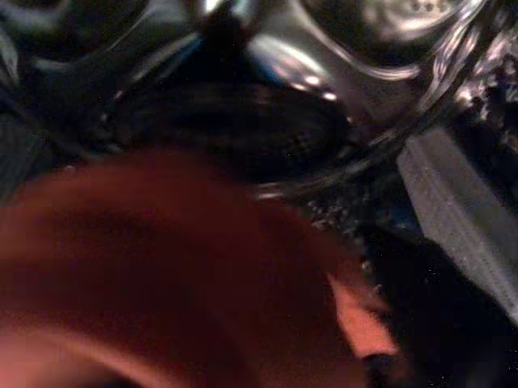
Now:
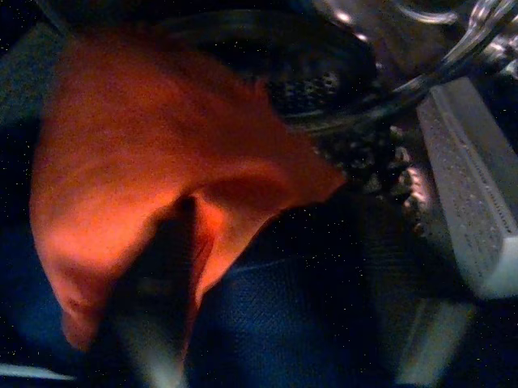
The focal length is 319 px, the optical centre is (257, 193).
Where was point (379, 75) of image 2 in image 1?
[354, 128]
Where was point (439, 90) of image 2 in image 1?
[414, 138]
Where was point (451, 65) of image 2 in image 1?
[422, 114]
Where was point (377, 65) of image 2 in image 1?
[349, 119]
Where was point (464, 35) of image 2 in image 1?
[430, 85]
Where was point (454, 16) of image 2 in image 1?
[416, 70]
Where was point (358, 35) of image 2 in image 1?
[326, 94]
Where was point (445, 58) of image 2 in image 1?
[415, 108]
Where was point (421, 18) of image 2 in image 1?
[386, 76]
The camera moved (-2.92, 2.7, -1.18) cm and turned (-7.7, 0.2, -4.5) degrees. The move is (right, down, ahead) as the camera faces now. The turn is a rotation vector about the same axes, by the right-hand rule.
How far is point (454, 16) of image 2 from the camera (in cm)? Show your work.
Match in image 1: (416, 70)
Lens distortion: small
Corrected for the turn = (416, 70) rotated by (7.7, -0.2, 4.5) degrees = (436, 32)
Shift in x = 436 − 454 = -18 px
Pixels from centre = 436 − 257 = 179 px
Depth = (focal length × move right − pixels from centre × move ahead) / shift = (319 × (-2.92) − 179 × (-1.18)) / (-18) = (-931.48 − (-211.22)) / (-18) = -720.26 / (-18) = 40.0 cm
